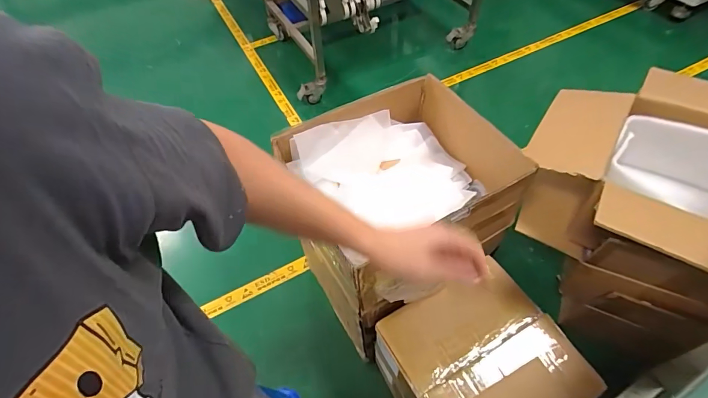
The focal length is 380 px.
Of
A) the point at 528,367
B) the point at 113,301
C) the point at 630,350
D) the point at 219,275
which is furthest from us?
the point at 219,275

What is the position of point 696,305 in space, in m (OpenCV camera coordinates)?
(0.690, 0.214, 0.765)

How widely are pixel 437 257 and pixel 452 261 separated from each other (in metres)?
0.017

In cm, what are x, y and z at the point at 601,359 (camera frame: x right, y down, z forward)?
(60.9, 39.6, 93.4)

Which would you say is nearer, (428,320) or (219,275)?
(428,320)

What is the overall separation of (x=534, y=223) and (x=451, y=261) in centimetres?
57.7

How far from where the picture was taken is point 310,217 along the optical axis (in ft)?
1.304

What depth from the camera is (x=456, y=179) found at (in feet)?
2.841

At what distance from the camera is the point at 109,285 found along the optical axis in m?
0.172

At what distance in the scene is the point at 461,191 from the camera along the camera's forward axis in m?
0.867

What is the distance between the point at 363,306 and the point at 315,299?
41.2 centimetres

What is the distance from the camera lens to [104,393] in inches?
6.48

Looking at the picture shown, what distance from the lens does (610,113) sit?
0.891 metres

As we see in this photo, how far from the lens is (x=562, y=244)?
0.845 m

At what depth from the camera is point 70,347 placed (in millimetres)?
147

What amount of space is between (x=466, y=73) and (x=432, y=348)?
4.599ft

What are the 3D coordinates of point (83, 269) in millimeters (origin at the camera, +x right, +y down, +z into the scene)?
(-110, 29, 155)

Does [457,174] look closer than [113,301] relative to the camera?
No

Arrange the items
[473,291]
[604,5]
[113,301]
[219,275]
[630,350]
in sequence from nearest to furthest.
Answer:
[113,301] < [473,291] < [630,350] < [219,275] < [604,5]

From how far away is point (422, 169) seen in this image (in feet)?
2.852

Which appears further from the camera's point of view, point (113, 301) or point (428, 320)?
point (428, 320)

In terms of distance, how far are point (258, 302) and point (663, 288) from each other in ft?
3.267

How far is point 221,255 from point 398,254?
32.97 inches
